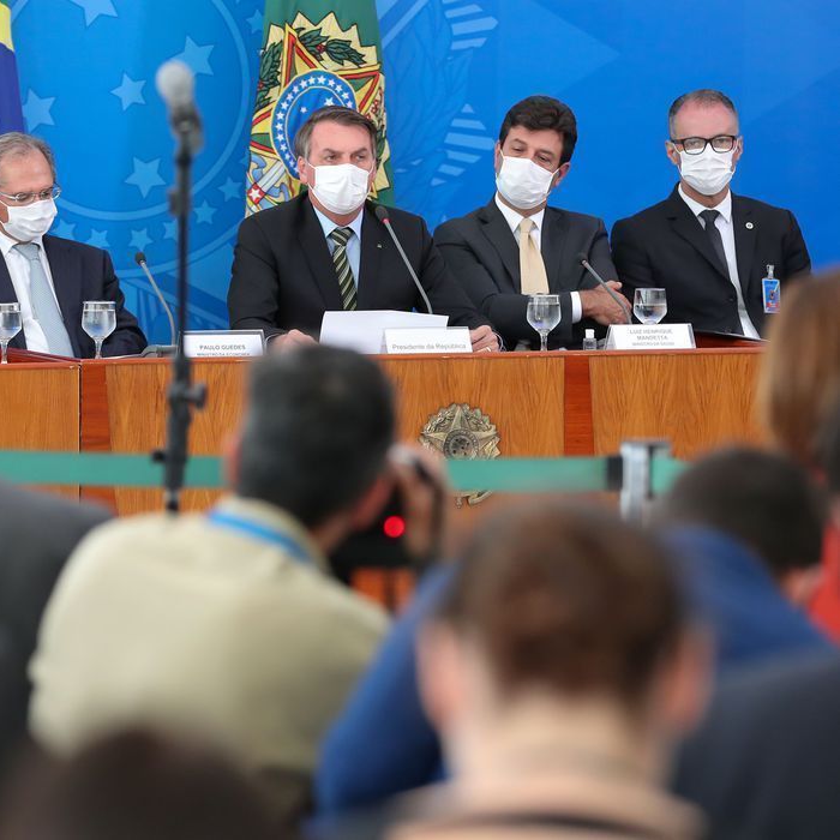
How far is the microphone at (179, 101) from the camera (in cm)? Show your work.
Edge pixels: (171, 59), (191, 155)
True size across the line of sight: about 16.2 cm
Size in the image = sqrt((191 - 171)^2 + (155 - 59)^2) = 98 px
Focal length: about 3410 px
Distance from the camera = focal length * true size / size in the image = 3410 * 16.2 / 98 = 563.7 cm
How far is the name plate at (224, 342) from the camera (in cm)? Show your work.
Edge pixels: (185, 344), (264, 343)
True size across the line of sight: about 20.5 cm
Size in the image = sqrt((264 - 185)^2 + (344 - 343)^2) = 79 px
Distance from the camera = focal length * true size / size in the image = 3410 * 20.5 / 79 = 884.9 cm
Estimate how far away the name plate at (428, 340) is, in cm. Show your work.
Edge pixels: (383, 341), (470, 340)
True size across the line of sight: about 22.4 cm
Size in the image = sqrt((470 - 383)^2 + (341 - 340)^2) = 87 px
Distance from the camera = focal length * true size / size in the image = 3410 * 22.4 / 87 = 878.0 cm
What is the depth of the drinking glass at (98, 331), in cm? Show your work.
Edge pixels: (98, 300), (98, 358)
True size across the line of sight: about 15.9 cm
Size in the image = 358 - 300 = 58 px
Distance from the camera = focal length * true size / size in the image = 3410 * 15.9 / 58 = 934.8 cm
